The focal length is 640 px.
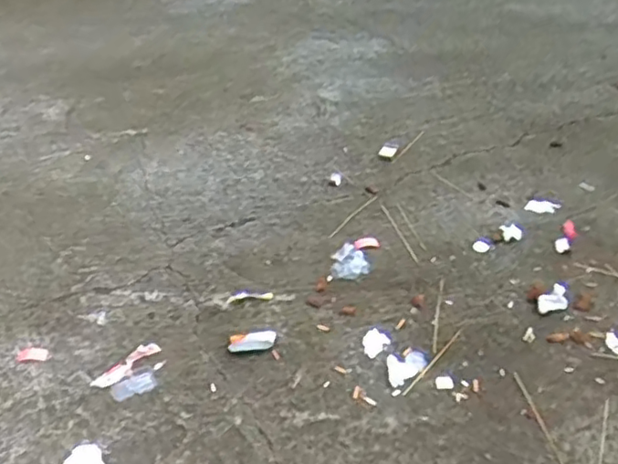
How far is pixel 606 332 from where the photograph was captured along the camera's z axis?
71.62 inches

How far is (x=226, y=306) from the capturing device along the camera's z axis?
204.1 cm

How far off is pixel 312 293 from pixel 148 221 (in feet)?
2.456

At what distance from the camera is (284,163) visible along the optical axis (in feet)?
9.240

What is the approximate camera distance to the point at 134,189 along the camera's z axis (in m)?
2.630

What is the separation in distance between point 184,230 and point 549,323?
4.297 ft

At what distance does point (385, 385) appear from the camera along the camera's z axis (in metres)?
1.756

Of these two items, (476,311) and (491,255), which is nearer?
(476,311)

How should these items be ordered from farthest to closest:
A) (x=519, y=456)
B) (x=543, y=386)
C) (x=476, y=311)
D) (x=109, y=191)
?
(x=109, y=191), (x=476, y=311), (x=543, y=386), (x=519, y=456)

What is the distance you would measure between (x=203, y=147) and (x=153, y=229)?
65.9 centimetres

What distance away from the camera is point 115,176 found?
2743 mm

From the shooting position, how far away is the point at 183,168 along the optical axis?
2.765 m

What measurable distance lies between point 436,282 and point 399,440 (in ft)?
2.110

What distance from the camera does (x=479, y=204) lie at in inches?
96.62

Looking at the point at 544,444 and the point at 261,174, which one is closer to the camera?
the point at 544,444

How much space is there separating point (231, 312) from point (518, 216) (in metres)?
1.122

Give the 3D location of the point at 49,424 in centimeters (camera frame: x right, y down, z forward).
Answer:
(-68.3, 50.6, 169.4)

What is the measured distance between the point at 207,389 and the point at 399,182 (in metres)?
1.271

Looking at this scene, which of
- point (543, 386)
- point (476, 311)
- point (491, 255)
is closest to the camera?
point (543, 386)

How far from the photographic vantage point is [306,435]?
63.97 inches

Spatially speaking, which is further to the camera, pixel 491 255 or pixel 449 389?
pixel 491 255

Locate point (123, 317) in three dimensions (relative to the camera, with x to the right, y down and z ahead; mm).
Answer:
(-582, 268, 2019)

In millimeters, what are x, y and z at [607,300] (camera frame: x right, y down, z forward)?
(928, 214, 1979)
